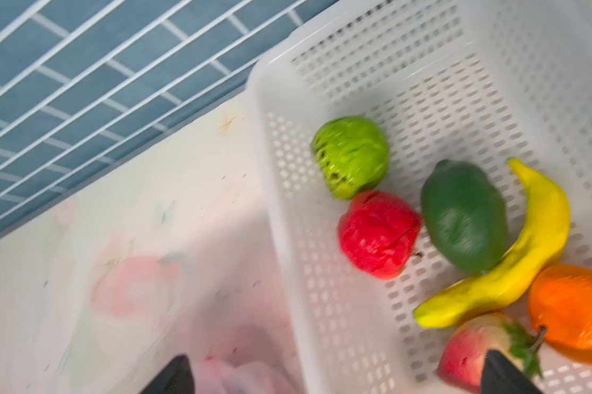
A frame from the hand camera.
The real-world width of the red fruit seen at (380,224) is close to 2.4 inches.
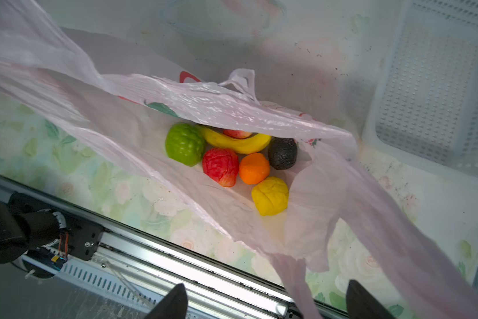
The real-world width of the orange seen at (254,168) is close to 2.2 inches.
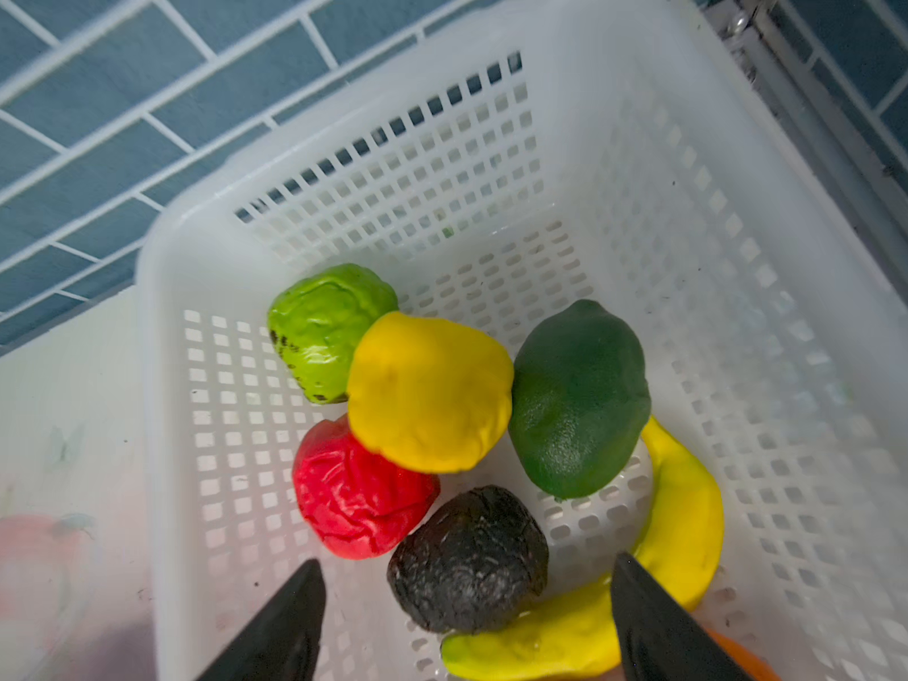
The real-world width of the black avocado seen at (469,565) is close to 2.7 inches.
